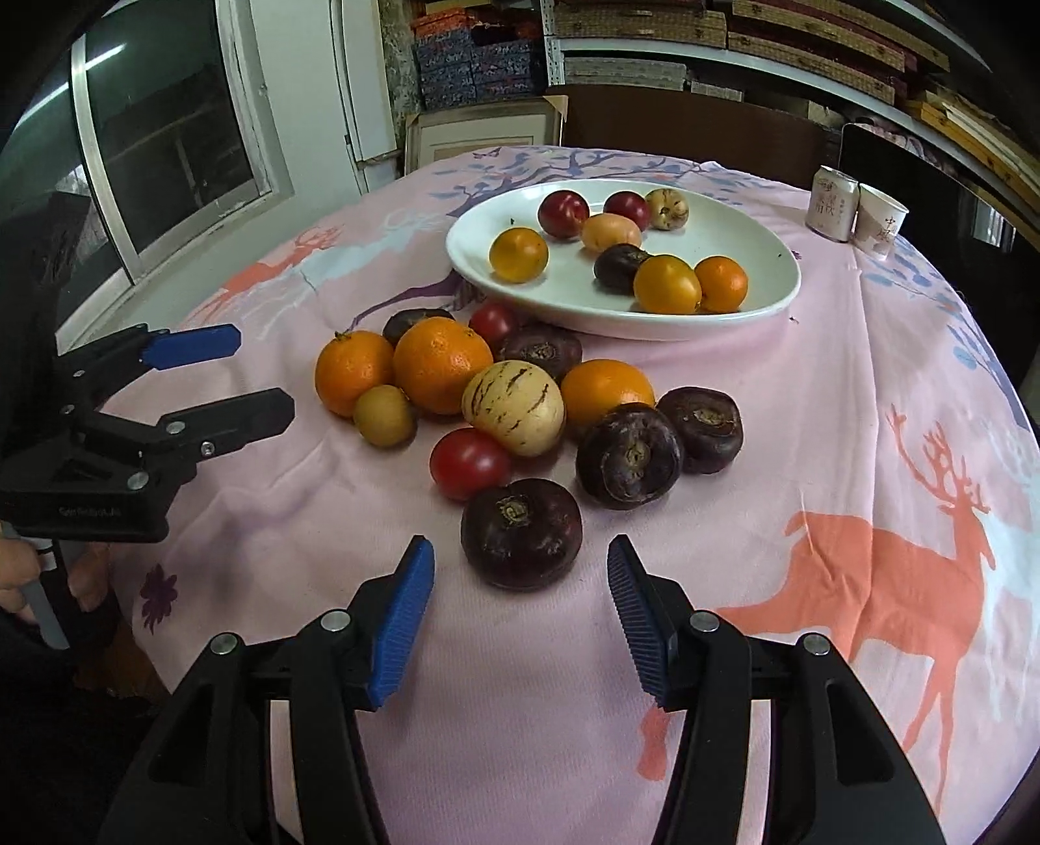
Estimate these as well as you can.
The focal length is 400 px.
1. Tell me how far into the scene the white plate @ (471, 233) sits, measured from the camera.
28 cm
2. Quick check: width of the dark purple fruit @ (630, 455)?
4 cm
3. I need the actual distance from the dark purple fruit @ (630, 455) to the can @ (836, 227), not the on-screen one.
48 cm
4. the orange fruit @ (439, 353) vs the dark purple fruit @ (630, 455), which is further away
the orange fruit
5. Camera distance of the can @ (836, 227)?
32 cm
